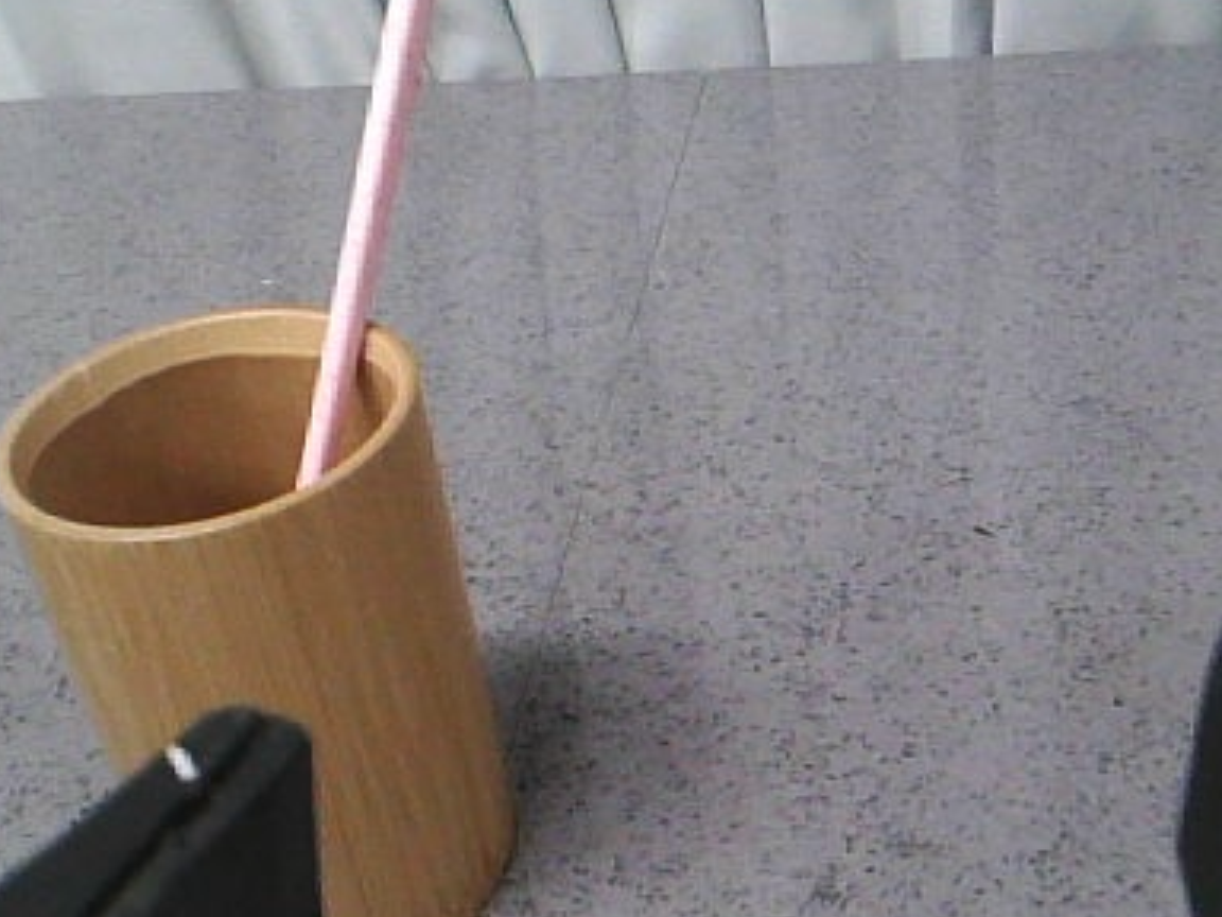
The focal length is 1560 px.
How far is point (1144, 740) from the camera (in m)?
0.385
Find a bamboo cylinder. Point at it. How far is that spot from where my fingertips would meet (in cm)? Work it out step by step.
Where the fingertips would meet: pixel (749, 810), depth: about 11.7 cm
Bamboo cylinder: pixel (205, 584), depth: about 28.2 cm
Ahead = object depth - fingertip depth = 28.2 - 11.7 = 16.5 cm
Right of the fingertips: about -9.3 cm
Down from the fingertips: about 0.5 cm
Total distance = sqrt(ahead^2 + right^2 + down^2) = sqrt(16.5^2 + (-9.3)^2 + 0.5^2) = 18.9 cm
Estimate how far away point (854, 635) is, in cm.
42.6
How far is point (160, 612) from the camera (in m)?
0.285
